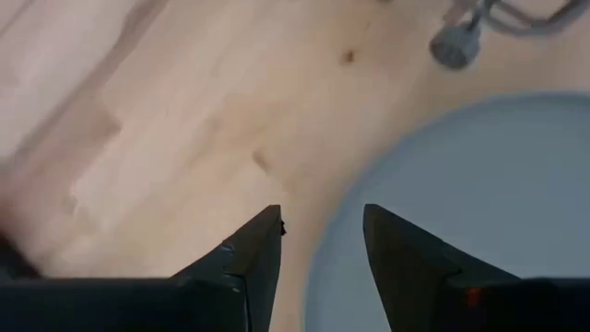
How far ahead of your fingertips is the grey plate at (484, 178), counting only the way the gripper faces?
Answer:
roughly 3.3 inches
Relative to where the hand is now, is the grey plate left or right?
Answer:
right
